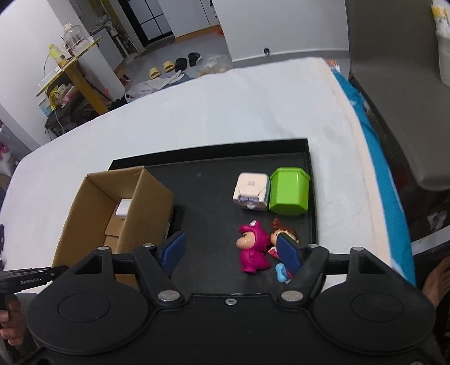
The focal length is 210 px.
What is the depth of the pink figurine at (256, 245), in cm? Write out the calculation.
Physical size ≈ 3.6 cm
Edges: (240, 249), (269, 243)
Size in the image = √((269 - 240)² + (249 - 243)²) = 30 px
Distance from the camera = focal length · physical size / size in the image = 210 · 3.6 / 30 = 25.2 cm
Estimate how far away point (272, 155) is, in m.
0.324
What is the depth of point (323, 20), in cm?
90.6
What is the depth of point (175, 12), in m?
1.631
